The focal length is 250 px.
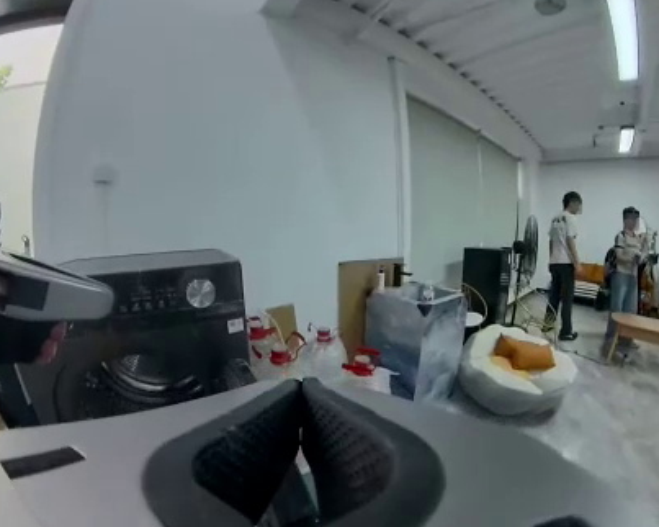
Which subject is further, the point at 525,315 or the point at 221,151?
the point at 525,315

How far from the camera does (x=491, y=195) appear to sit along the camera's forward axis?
11.193 feet

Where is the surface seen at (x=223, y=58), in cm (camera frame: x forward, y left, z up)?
(112.6, 61.0, 122.7)

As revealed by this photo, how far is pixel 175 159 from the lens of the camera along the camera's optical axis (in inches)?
43.15

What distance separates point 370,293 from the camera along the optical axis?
188.1 cm

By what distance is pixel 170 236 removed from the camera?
1.137 metres

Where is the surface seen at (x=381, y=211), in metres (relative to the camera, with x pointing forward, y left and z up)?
(1.916, -0.415, 0.403)

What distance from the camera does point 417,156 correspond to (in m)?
2.347

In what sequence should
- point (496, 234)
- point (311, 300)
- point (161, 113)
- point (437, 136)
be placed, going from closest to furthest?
point (161, 113) → point (311, 300) → point (437, 136) → point (496, 234)

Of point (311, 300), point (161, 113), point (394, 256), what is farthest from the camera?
point (394, 256)

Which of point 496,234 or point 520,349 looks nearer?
point 520,349

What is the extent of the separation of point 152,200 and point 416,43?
2581mm

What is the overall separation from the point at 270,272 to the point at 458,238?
8.208 ft

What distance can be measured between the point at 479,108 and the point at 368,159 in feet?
7.390

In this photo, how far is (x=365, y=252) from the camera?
73.71 inches

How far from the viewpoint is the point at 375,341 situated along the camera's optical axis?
178.9 cm

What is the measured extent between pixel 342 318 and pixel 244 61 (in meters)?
1.847

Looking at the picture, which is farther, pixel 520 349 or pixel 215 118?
pixel 520 349

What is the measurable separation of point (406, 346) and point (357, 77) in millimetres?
1987

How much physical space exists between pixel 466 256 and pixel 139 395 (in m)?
2.926

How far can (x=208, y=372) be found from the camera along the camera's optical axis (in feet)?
1.895

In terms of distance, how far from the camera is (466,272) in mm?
2585

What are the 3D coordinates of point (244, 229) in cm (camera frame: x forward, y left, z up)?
(135.3, 48.5, 19.2)
